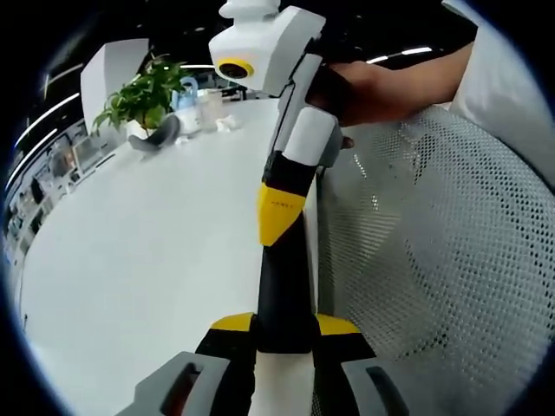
The depth at the large white table @ (147, 234) is 7 inches.
Measured point to point, the spot at (311, 174) and the large white table @ (147, 234) are 8 inches apart.
The spot at (252, 115) has a depth from the camera of 25 inches.
The real-world distance between the spot at (165, 185) and the spot at (264, 217) is approximately 10 inches.
Looking through the camera, the spot at (264, 217) is about 5 inches away.
